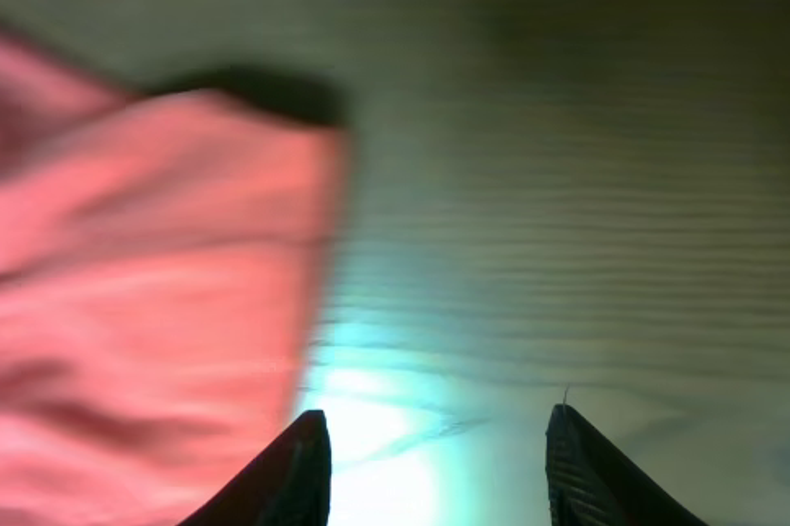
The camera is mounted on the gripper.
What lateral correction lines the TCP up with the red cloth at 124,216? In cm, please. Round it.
left: 11 cm

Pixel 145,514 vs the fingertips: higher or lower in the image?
lower

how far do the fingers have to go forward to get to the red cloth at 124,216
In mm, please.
approximately 109 mm

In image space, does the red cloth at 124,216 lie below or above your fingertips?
above

